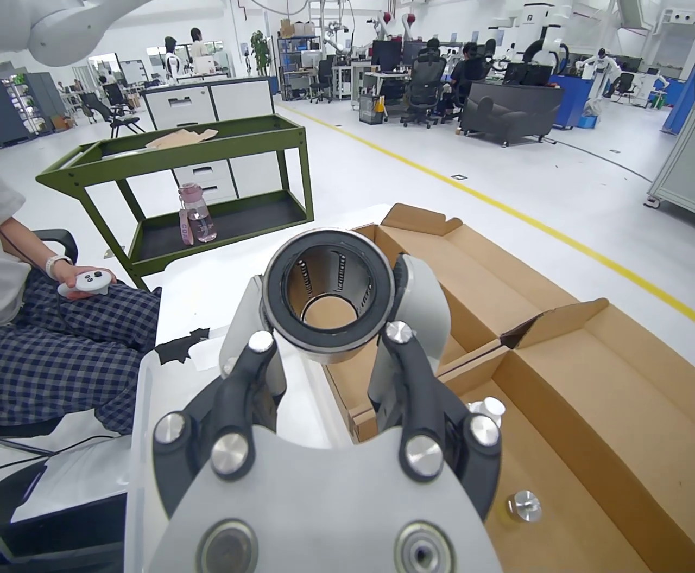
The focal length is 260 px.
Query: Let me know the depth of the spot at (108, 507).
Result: Approximately 45.2 centimeters.
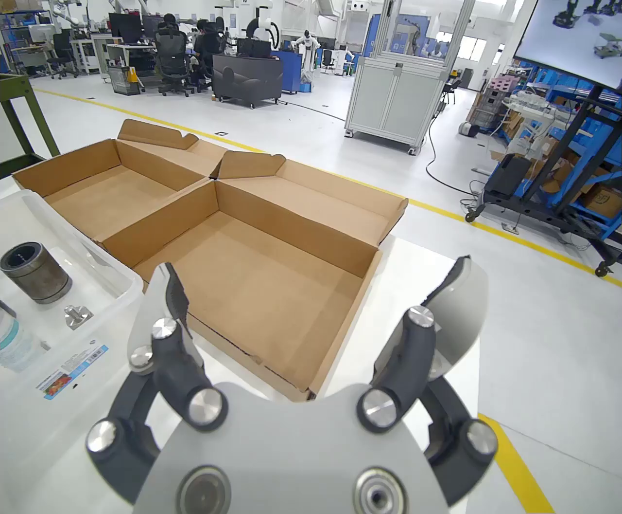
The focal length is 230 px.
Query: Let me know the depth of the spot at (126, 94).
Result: Approximately 360.0 centimeters.
